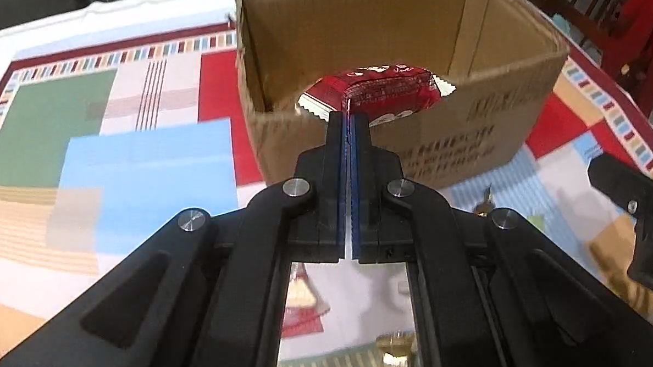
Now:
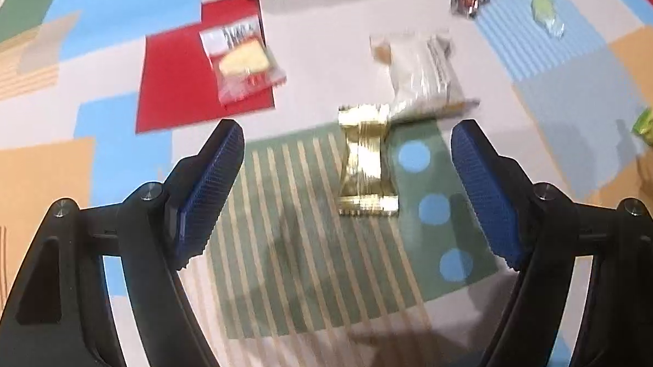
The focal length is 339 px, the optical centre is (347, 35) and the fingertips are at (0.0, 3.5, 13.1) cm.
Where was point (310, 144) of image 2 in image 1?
[355, 357]
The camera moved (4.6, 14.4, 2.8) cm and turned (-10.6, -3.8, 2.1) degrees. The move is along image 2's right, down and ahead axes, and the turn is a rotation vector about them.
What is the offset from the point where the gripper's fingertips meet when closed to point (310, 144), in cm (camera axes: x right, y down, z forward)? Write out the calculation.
In image 1: (355, 357)
Lens distortion: too large to triangulate
Estimated depth ~ 17.5 cm
Right of the camera ~ -2.0 cm
Down from the camera ~ 5.9 cm
Offset = (right, down, depth) - fingertips = (-2.0, 5.9, 17.5) - (0.0, 3.5, 13.1) = (-2.0, 2.4, 4.4) cm
Between the fingers? no
